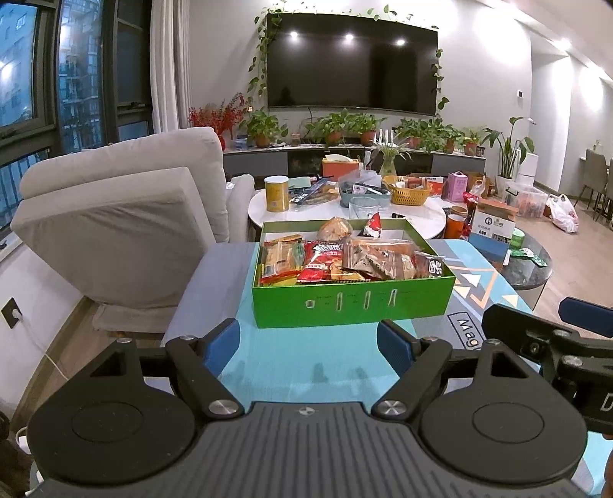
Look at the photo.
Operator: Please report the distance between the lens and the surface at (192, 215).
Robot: 54.2 cm
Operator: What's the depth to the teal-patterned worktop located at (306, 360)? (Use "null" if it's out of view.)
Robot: 33.5 cm
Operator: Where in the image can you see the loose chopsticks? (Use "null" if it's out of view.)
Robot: null
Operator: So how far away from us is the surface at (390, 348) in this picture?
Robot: 12.1 cm
